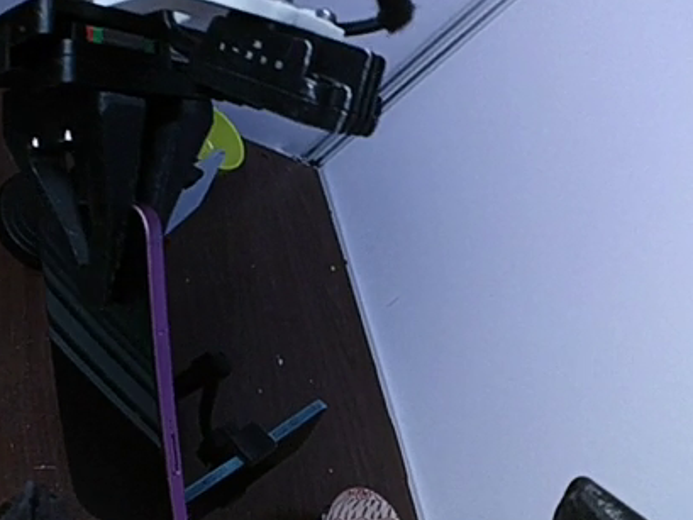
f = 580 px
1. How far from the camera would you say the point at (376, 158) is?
0.911 metres
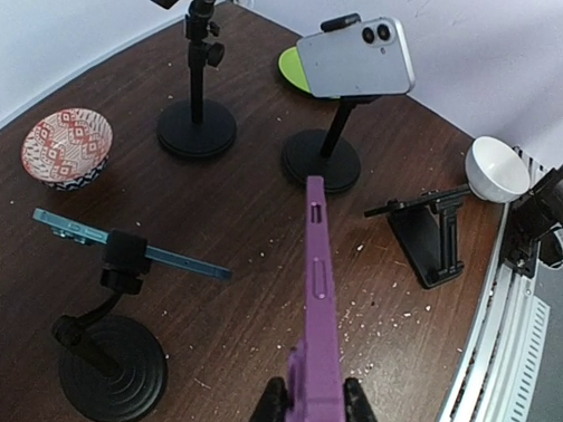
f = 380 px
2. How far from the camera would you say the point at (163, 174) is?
0.469 metres
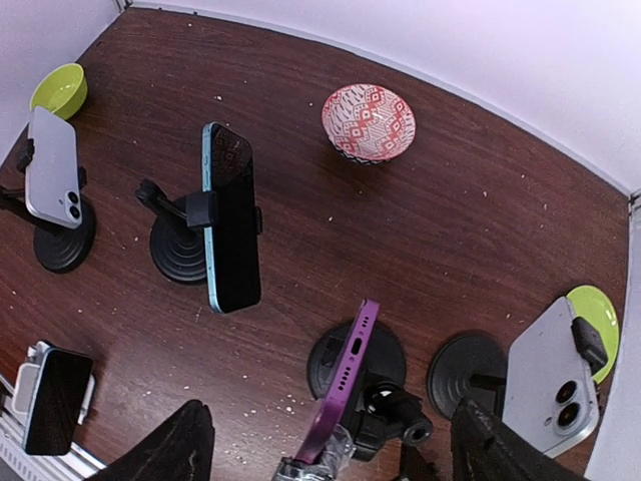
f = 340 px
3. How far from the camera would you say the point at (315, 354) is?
0.359 metres
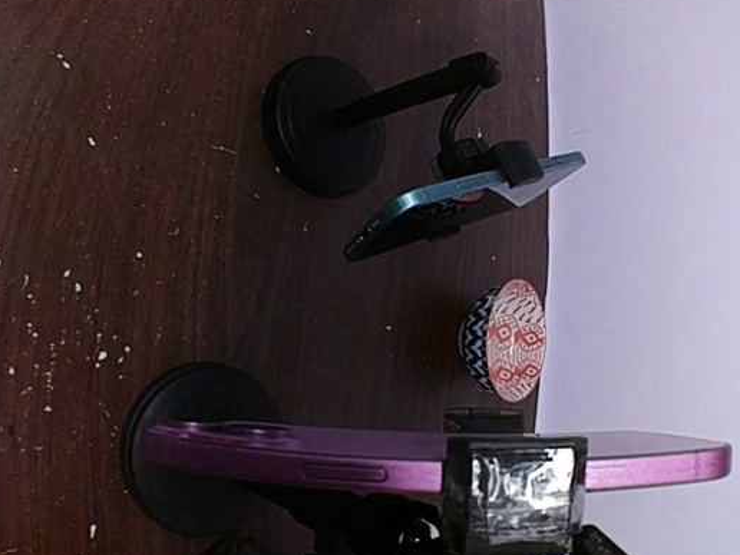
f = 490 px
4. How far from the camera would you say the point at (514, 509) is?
0.078 metres
